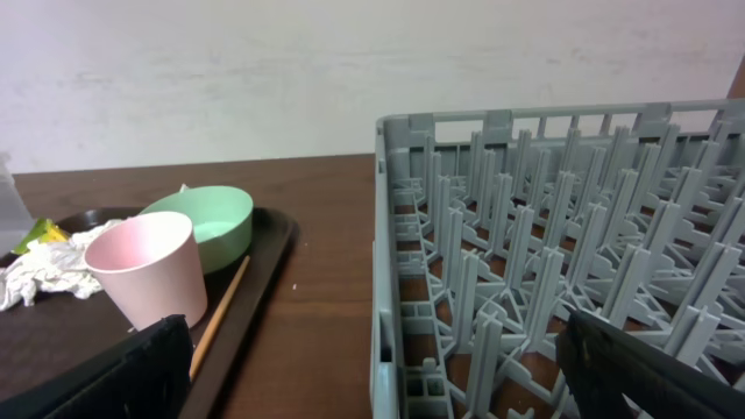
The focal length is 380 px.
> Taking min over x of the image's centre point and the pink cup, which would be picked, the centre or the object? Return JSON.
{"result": "the object"}
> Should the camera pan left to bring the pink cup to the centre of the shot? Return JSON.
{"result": "yes"}
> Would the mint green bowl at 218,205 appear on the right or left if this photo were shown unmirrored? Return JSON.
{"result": "left"}
